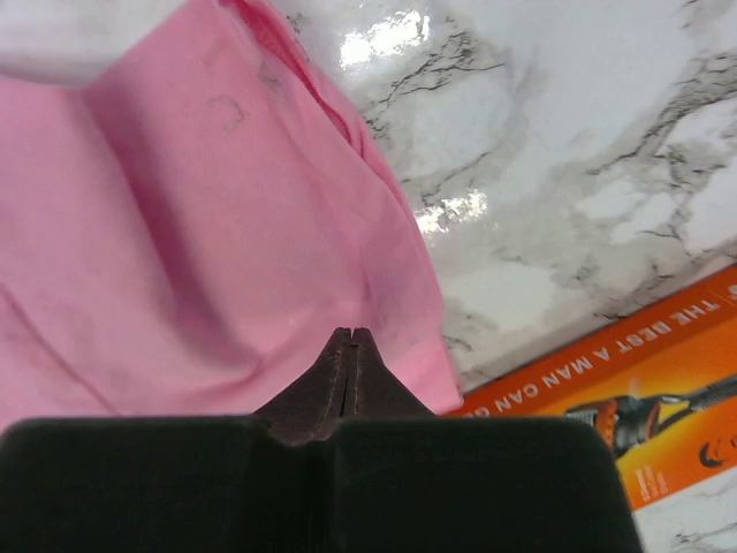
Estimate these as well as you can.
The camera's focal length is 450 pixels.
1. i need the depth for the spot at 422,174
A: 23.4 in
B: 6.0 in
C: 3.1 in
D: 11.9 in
B
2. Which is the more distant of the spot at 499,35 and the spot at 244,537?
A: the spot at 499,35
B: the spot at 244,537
A
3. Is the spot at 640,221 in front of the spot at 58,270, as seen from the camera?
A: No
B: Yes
A
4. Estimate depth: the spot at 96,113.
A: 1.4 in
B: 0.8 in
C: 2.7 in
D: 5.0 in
D
